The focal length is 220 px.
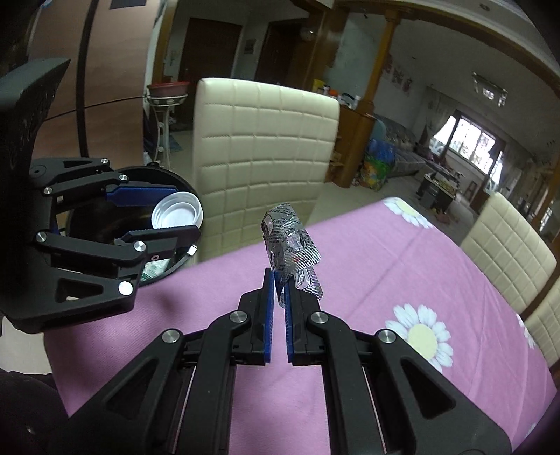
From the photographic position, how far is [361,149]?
2120 millimetres

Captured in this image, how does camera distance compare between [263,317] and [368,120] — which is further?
[368,120]

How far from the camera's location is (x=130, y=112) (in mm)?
898

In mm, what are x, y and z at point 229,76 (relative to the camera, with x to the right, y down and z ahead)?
(-942, -2807, 3286)

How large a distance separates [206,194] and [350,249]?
0.32 meters

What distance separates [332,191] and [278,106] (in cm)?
185.3

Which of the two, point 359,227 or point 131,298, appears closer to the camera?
point 131,298

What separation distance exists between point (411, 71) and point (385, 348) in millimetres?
5109

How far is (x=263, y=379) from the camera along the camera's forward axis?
163 mm

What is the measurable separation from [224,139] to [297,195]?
0.947 ft

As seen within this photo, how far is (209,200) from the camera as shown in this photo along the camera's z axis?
0.46 meters

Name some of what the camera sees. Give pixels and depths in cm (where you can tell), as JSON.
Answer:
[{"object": "cream chair", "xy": [262, 147], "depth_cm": 47.2}, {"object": "pink cloth", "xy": [350, 266], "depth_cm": 30.7}, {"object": "bottle cap", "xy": [176, 212], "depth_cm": 16.2}, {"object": "blister pack", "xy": [290, 245], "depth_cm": 12.7}, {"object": "open trash bin", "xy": [87, 217]}]

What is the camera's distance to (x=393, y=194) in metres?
2.62

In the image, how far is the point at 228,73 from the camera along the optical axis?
10.594 feet

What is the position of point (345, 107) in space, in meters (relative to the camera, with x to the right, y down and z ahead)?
(0.704, -1.267, 1.999)

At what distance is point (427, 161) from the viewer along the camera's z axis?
3.79 metres

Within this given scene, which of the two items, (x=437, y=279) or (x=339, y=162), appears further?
(x=339, y=162)

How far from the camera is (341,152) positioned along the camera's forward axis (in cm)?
220.8
